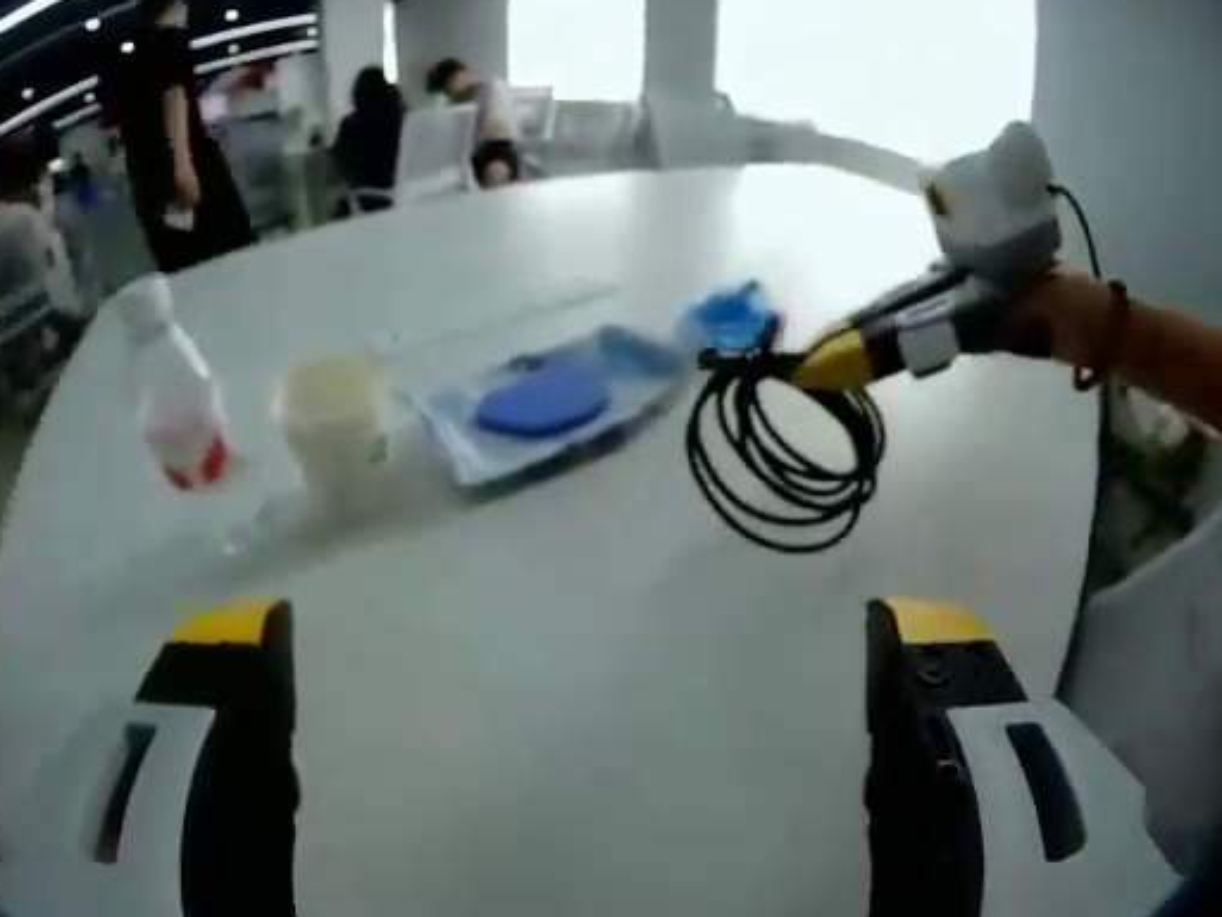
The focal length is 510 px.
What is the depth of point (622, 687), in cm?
20.9
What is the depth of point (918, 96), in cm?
150.7
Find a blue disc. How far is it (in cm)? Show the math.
Pixel: (563, 394)
Endpoints: (482, 428), (604, 379)
Apparent size = √((604 - 482)² + (428 - 379)²) = 131 px
Physical size ≈ 10.3 cm
Distance from the camera = focal length · physical size / apparent size = 510 · 10.3 / 131 = 40.1 cm
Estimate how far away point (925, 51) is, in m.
1.373
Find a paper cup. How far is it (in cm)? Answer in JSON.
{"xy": [334, 434], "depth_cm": 25.1}
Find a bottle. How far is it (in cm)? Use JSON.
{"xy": [182, 418], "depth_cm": 20.2}
